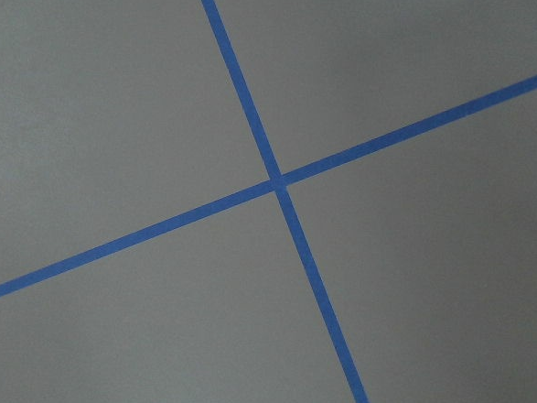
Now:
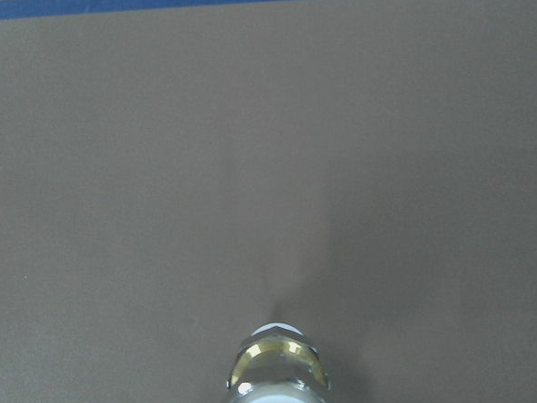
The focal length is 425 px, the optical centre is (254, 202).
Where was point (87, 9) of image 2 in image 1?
[457, 114]
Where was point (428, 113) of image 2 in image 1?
out of view
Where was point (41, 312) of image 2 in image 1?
[492, 306]
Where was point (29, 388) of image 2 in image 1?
[501, 356]
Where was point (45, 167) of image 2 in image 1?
[464, 217]
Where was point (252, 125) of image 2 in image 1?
out of view
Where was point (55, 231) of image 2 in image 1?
[484, 254]
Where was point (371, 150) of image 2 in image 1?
out of view
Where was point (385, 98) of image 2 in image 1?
out of view
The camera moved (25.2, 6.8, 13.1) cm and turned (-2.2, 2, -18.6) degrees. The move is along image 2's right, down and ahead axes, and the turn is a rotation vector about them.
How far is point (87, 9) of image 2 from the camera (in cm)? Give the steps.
In image 1: (457, 114)
Lens distortion: small
With the camera's turn undone = (457, 114) rotated by (2.2, -2, 18.6) degrees = (460, 165)
Disparity in x = 460 − 87 = 373 px
Pixels from centre = 460 − 254 = 206 px
Depth = (focal length × move right − pixels from centre × move ahead) / disparity = (425 × 25.2 − 206 × 13.1) / 373 = (10710 − 2698.6) / 373 = 8011.4 / 373 = 21.5 cm
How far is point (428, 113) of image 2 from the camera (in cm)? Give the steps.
In image 1: out of view, so can't triangulate
Depth ≈ 20.6 cm
